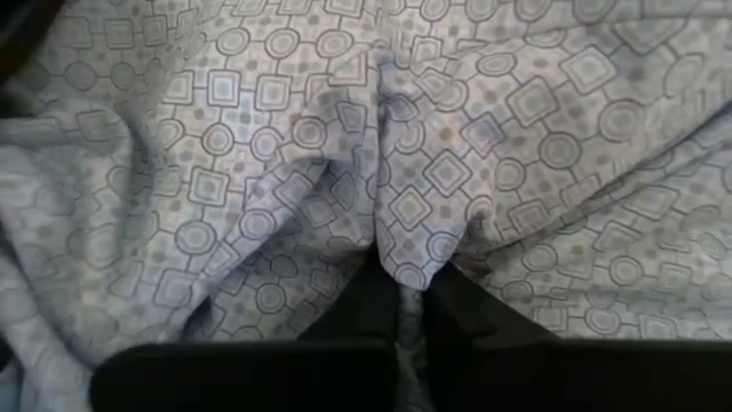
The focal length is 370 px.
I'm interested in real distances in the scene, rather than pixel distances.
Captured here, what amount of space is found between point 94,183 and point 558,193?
0.378 feet

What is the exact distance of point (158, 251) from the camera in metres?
0.084

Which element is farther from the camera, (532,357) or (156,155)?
(156,155)

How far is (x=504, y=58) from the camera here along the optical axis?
87 mm

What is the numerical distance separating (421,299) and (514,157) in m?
0.040

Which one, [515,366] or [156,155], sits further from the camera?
[156,155]

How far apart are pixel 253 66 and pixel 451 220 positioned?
60mm

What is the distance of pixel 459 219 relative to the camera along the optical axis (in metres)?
0.080

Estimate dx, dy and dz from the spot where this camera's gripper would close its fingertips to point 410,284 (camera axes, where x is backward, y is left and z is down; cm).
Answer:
(2.9, 0.1, -0.2)

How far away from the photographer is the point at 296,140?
88mm

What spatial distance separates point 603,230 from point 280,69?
0.089m

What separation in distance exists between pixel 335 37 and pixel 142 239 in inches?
2.66

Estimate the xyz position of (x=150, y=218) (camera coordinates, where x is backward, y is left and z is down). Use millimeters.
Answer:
(-87, 52, 3)

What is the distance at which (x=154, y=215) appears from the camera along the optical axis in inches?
3.41

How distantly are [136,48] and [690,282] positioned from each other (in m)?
0.160

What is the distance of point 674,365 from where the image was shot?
3.4 centimetres

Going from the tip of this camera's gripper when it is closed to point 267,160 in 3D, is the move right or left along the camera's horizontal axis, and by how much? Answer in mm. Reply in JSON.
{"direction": "left", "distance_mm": 35}

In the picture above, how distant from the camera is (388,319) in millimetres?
64

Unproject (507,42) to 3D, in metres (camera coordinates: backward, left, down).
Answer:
(-0.090, -0.034, -0.040)

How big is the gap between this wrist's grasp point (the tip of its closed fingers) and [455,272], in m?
0.027

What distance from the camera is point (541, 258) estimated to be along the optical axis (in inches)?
3.58

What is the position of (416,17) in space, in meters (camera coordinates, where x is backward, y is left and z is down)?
(-0.094, -0.012, -0.048)

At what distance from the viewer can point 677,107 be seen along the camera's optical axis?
8.3cm
